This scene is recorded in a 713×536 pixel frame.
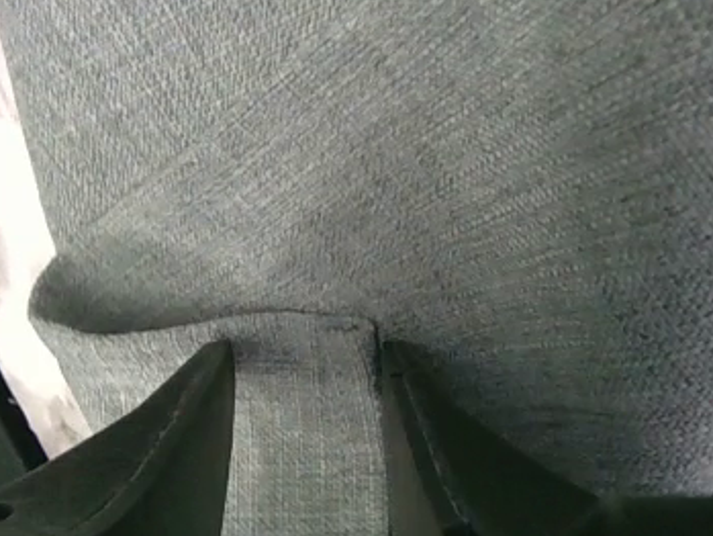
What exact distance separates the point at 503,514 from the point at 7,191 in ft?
0.519

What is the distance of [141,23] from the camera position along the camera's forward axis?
0.130m

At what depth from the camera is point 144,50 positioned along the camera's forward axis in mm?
132

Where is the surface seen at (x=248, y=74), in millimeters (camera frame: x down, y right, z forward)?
(-31, -17, 126)

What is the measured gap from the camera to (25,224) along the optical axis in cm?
19.5

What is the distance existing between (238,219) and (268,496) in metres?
0.058

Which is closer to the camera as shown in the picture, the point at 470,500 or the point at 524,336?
the point at 470,500

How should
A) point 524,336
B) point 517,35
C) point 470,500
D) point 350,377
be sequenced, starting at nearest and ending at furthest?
1. point 470,500
2. point 517,35
3. point 524,336
4. point 350,377

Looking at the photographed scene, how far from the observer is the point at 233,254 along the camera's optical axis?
0.144 meters

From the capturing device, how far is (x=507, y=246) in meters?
0.116

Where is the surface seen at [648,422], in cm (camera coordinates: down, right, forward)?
(2.2, 4.1, 11.4)

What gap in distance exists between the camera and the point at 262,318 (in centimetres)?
14.7

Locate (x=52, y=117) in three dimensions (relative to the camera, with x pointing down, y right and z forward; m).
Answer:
(-0.028, -0.058, 0.150)

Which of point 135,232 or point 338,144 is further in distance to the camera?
point 135,232

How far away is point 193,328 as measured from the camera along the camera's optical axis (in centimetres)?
15.5

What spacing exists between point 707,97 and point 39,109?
118mm

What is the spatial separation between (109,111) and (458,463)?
0.299 feet

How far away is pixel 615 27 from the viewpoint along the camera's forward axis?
0.294 ft

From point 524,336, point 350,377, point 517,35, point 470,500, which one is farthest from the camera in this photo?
point 350,377

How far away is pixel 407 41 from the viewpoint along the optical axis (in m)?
0.112

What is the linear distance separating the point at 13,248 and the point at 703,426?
0.166 meters
